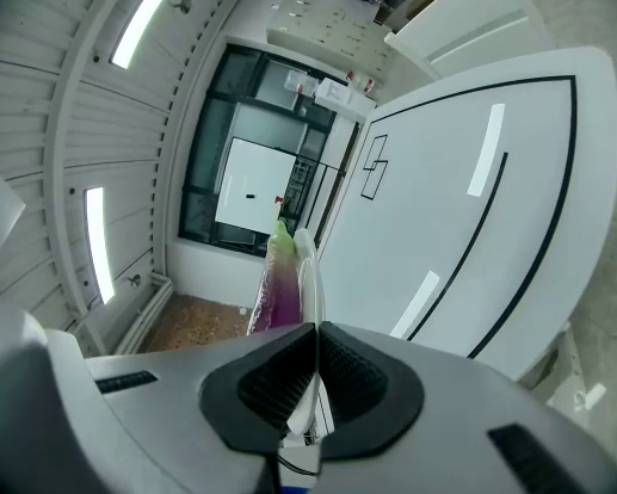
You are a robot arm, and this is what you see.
Q: Give the 3D distance separating the surface at 333,69 and the surface at 258,253. I need it in cm.
A: About 328 cm
Q: Depth of the surface at 258,253 minus depth of the surface at 254,189? I need it in cm.
A: About 93 cm
Q: Estimate, in the real 3D scene, the distance from the surface at 208,130 to the surface at 167,195. I need it in cm.
A: About 123 cm
Q: Report the depth value at the surface at 208,130. I need it in cm.
A: About 245 cm
Q: What's the depth to the surface at 167,195? I need it in cm.
A: About 234 cm
Q: Let me know the depth of the surface at 289,191. I need it in cm.
A: About 302 cm
